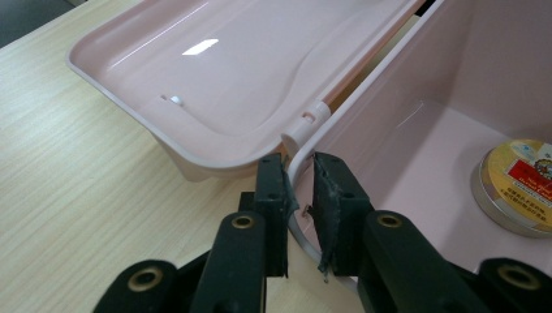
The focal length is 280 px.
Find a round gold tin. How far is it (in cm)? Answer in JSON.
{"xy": [521, 183], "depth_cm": 21.2}
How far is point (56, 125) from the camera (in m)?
0.274
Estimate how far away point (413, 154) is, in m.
0.248
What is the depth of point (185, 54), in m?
0.187
